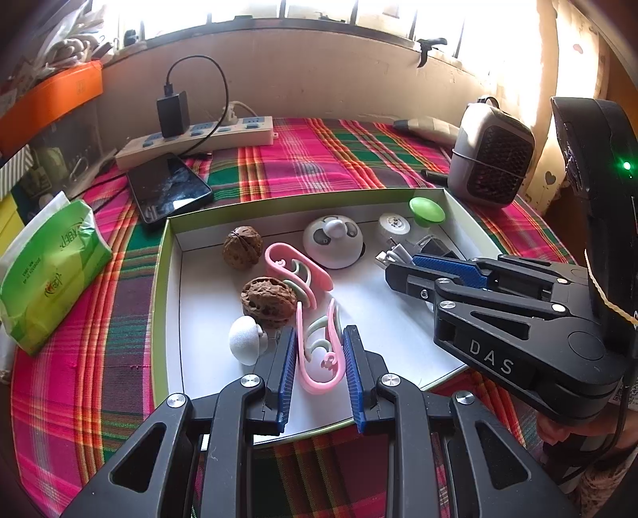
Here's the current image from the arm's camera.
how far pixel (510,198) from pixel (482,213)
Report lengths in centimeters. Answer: 5.7 cm.
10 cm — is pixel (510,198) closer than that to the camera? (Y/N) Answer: N.
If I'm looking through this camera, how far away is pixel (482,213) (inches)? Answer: 10.1 in.
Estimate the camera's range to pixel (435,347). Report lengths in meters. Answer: 0.141 m.
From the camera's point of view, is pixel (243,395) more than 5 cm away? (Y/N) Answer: Y.
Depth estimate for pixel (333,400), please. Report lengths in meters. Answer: 0.117 m.
